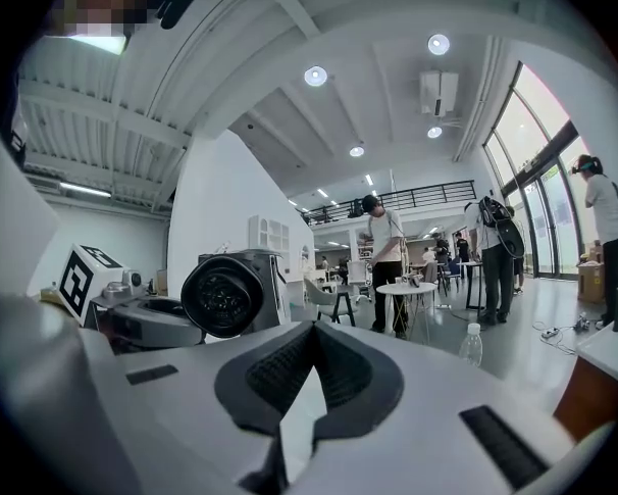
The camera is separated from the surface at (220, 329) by 0.4 ft.
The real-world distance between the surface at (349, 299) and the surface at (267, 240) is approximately 6.7 ft.
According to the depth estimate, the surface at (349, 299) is 4.6 ft from the camera.
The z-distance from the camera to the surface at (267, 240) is 9.7 ft.
